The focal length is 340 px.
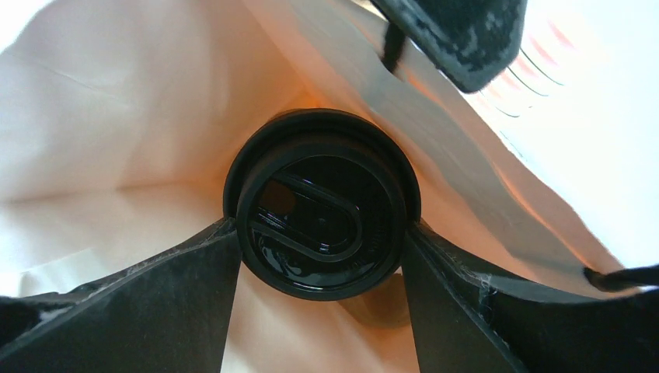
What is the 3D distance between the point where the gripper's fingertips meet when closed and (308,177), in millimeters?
27

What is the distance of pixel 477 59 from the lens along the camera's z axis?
0.062 metres

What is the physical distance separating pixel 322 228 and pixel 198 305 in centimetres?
5.7

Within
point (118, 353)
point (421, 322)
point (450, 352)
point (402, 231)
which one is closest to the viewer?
point (118, 353)

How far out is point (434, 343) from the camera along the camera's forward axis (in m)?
0.100

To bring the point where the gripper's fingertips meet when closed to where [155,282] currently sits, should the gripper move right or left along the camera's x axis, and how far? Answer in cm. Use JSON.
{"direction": "left", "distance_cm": 3.7}

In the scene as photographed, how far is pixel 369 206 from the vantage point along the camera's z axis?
13.5cm

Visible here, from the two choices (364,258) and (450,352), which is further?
(364,258)

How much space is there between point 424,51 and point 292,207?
86 millimetres

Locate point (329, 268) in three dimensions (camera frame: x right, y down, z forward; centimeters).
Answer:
(0.1, 3.4, 14.1)

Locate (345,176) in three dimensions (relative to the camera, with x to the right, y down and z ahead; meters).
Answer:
(0.007, -0.004, 0.134)

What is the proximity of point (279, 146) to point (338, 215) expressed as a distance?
0.036 m

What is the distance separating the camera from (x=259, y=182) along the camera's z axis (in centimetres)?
12.7

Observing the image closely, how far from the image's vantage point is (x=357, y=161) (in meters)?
0.127

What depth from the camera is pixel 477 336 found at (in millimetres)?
73

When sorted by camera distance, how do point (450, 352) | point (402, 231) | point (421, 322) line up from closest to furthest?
point (450, 352) → point (421, 322) → point (402, 231)

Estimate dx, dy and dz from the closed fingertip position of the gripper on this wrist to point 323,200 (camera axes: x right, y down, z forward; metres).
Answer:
(0.002, -0.013, -0.015)

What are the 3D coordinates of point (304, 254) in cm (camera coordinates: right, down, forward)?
(-0.9, 2.8, 14.0)

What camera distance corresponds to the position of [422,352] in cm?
11.2

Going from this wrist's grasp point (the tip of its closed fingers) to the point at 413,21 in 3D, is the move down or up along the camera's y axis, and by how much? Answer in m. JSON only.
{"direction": "up", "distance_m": 0.047}

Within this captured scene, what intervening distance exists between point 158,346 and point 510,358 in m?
0.072

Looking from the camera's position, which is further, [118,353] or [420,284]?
[420,284]

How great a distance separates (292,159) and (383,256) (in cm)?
5.4

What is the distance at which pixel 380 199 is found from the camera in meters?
0.134

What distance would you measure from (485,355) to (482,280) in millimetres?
17

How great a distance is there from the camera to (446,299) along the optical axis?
3.56 inches

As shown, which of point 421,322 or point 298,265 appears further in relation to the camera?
point 298,265
